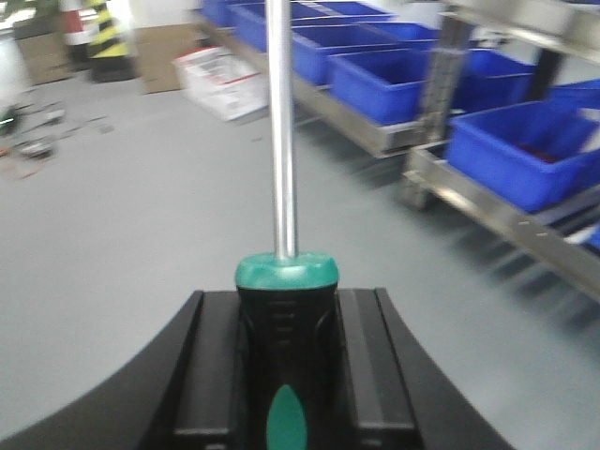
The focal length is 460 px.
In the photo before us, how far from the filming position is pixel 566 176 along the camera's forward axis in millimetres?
1285

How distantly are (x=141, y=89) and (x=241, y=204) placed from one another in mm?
1369

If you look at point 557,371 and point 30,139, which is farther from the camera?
point 30,139

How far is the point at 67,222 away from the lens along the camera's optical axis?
1.855 m

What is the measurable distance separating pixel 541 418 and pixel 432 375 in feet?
4.544

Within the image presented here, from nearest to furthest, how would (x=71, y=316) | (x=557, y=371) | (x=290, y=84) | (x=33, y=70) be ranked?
(x=290, y=84), (x=557, y=371), (x=71, y=316), (x=33, y=70)

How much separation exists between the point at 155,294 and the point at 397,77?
1.345 metres

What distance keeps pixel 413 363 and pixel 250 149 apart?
87.72 inches

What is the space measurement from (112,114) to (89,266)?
3.996 feet

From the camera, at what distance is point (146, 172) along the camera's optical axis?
2132 millimetres

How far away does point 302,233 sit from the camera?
5.821 feet

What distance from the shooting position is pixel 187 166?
2.172m

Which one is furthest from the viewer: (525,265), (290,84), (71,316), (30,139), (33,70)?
(33,70)

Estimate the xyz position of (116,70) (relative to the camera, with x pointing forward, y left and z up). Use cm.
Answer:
(299.0, 111.2, 85.0)

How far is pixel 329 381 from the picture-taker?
0.102m

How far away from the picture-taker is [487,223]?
1388 millimetres

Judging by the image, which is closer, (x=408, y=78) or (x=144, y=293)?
(x=144, y=293)

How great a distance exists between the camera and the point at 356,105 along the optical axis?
1.775 m

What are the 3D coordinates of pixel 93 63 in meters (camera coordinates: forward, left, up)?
(2.959, 1.248, 0.888)

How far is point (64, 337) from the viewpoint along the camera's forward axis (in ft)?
4.643

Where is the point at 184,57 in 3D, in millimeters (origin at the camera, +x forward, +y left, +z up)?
(2686, 612, 841)

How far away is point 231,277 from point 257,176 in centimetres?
63.1

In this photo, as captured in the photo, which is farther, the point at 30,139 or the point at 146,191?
the point at 30,139
